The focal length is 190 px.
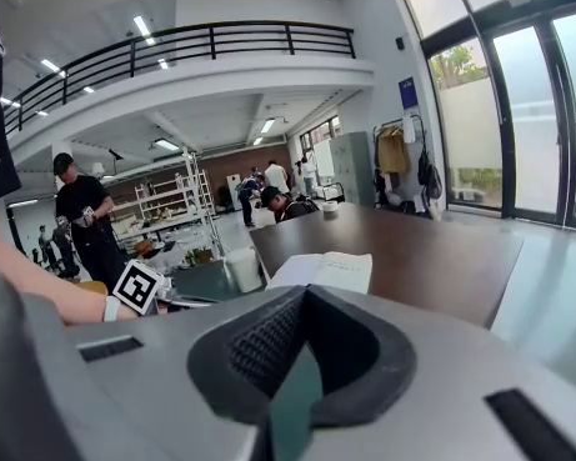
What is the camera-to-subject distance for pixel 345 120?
154.54 inches

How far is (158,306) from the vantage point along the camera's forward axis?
0.280 metres

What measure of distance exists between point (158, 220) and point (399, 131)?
4.174 metres

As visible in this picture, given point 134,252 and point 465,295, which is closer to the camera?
point 465,295

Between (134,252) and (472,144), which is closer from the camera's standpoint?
(472,144)

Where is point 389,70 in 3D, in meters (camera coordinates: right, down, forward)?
(1.715, -2.676, 2.208)

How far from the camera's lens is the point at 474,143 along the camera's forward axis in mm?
1733

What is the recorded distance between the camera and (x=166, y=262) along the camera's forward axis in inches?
122.51

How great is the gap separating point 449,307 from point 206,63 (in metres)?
3.311

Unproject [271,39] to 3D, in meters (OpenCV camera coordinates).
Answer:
(-0.357, -3.160, 2.181)

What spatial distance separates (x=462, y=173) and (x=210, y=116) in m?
5.047

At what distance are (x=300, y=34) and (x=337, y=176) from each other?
3168mm

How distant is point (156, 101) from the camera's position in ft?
6.438

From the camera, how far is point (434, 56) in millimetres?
1594

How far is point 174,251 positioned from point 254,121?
3.600m

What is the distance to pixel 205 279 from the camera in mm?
2457

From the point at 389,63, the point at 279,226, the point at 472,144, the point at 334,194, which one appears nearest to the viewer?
the point at 279,226

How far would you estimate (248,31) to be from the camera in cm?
205.3

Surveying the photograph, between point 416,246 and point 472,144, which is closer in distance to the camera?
point 416,246

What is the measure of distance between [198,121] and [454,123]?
509.4 centimetres

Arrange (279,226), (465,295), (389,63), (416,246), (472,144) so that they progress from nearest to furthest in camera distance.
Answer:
1. (465,295)
2. (416,246)
3. (279,226)
4. (472,144)
5. (389,63)

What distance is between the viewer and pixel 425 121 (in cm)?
206.8

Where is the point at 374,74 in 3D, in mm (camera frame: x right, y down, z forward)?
(1587, -2860, 2524)
